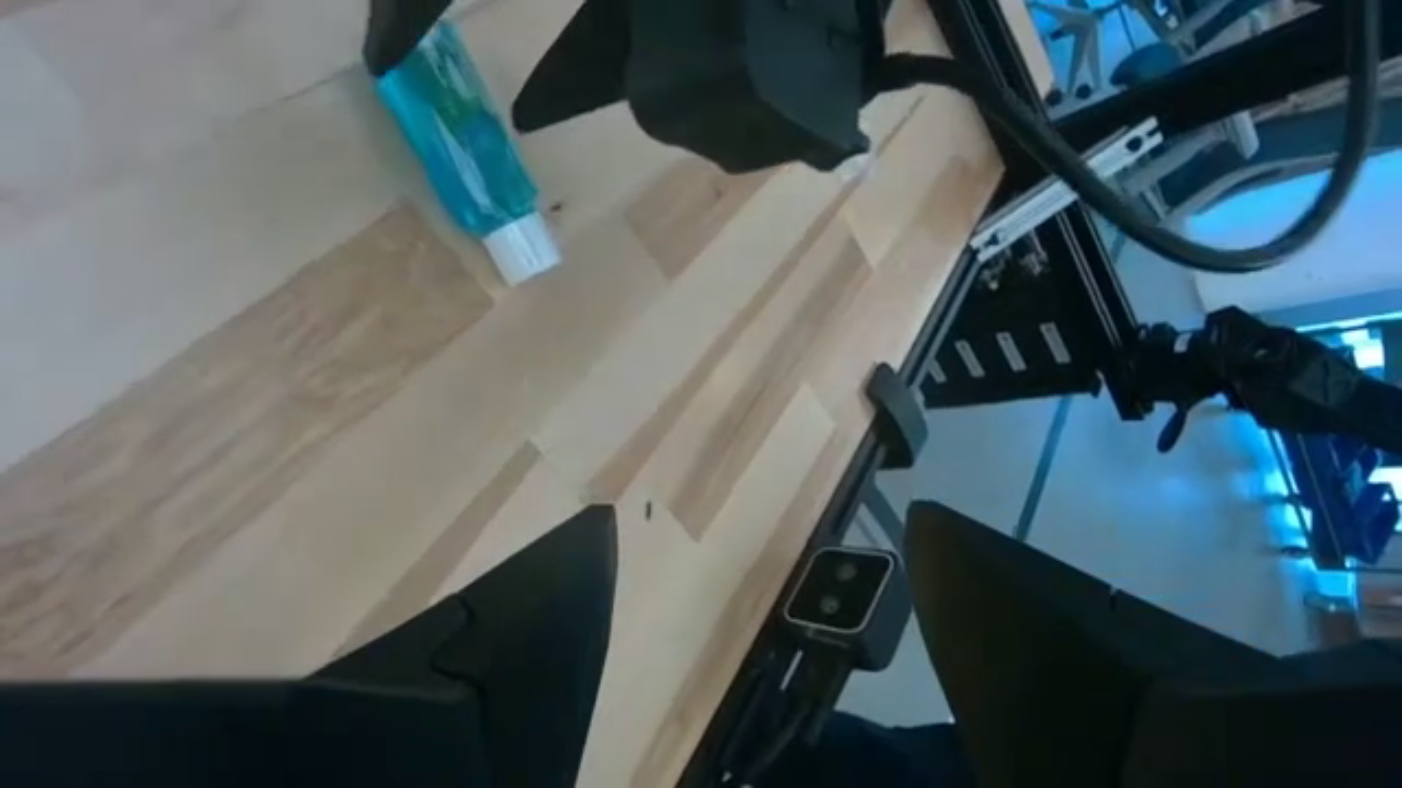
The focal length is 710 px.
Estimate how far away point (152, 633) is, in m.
0.18
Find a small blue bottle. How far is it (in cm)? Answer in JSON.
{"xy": [430, 86], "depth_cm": 23.4}
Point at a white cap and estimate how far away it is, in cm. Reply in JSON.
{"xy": [522, 250], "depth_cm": 25.0}
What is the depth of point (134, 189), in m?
0.19
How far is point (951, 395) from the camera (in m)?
0.75
